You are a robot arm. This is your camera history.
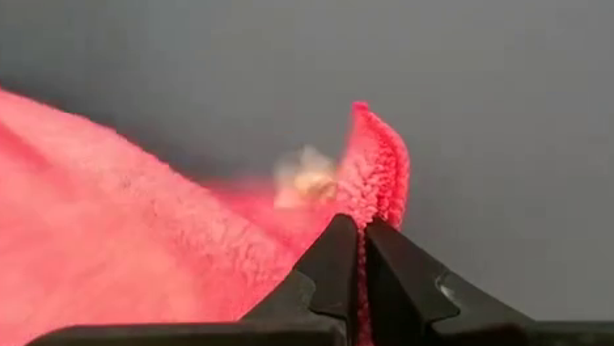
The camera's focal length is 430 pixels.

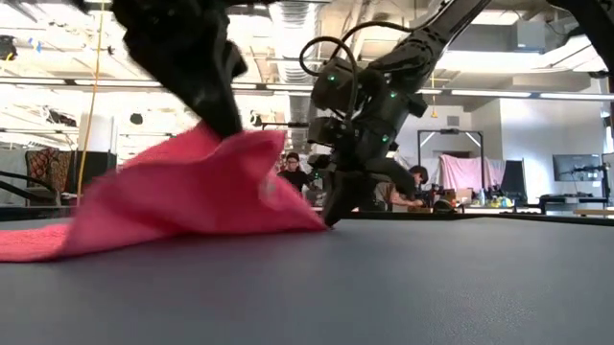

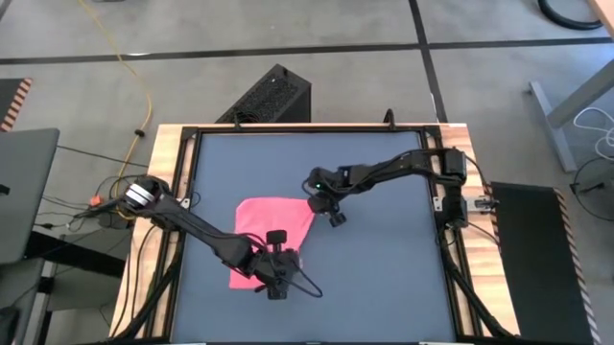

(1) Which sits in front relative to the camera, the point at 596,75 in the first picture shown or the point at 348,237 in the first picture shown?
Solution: the point at 348,237 in the first picture shown
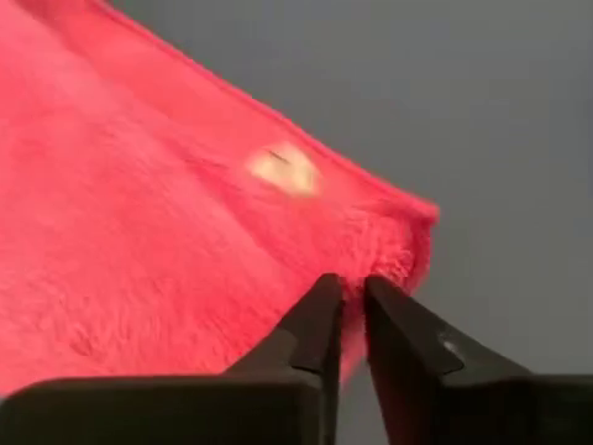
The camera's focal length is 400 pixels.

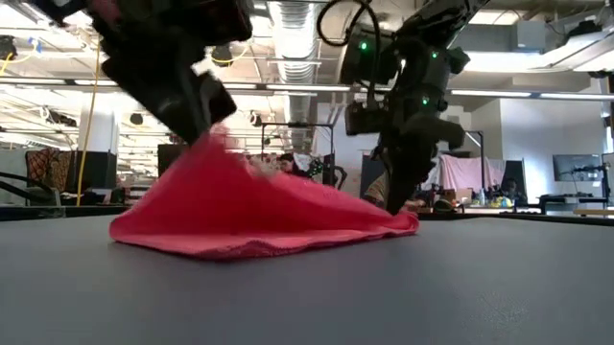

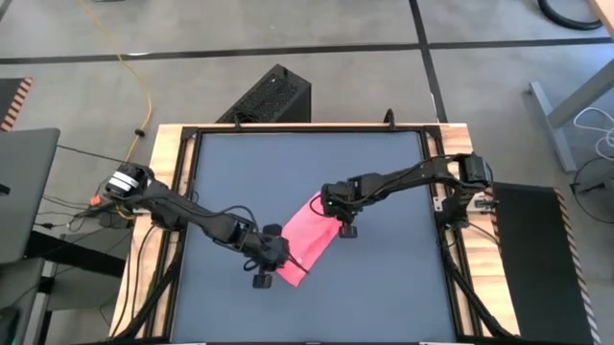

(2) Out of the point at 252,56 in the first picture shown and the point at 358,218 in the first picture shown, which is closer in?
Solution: the point at 358,218 in the first picture shown
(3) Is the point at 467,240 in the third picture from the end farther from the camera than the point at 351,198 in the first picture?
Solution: yes
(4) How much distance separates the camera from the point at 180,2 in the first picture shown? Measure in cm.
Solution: 22.2 centimetres
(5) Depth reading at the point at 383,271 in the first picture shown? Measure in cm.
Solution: 8.0 centimetres
